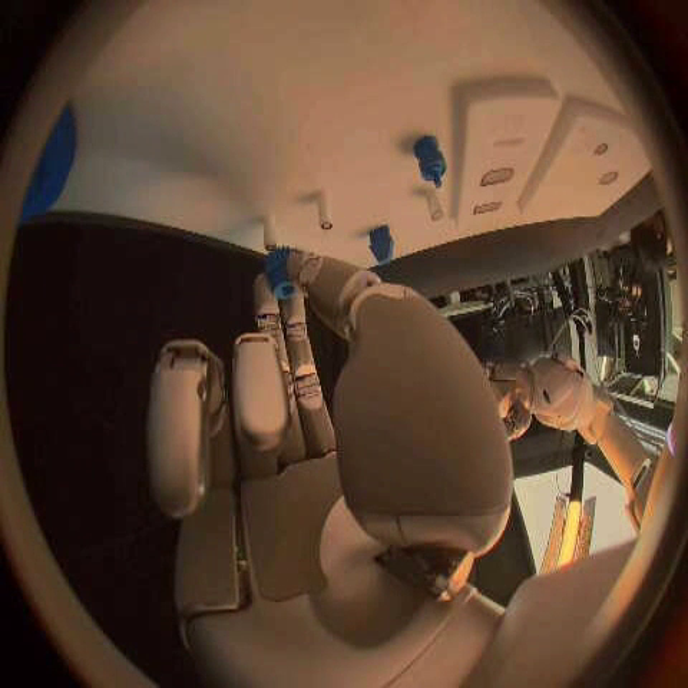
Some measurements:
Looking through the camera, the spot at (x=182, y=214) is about 8.3 cm away.
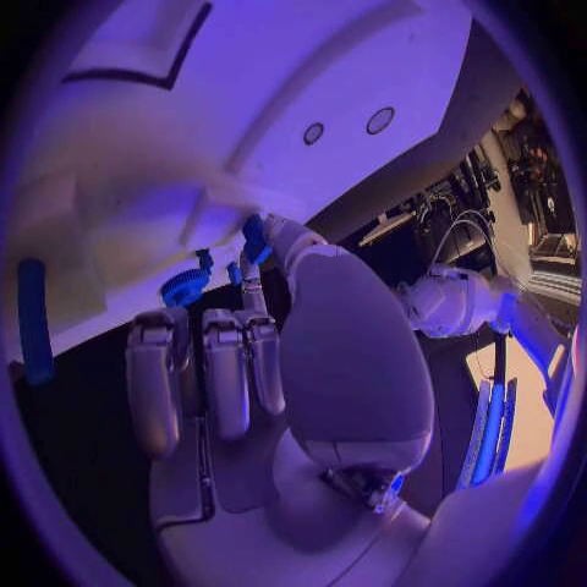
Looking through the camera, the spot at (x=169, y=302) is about 16.4 cm away.
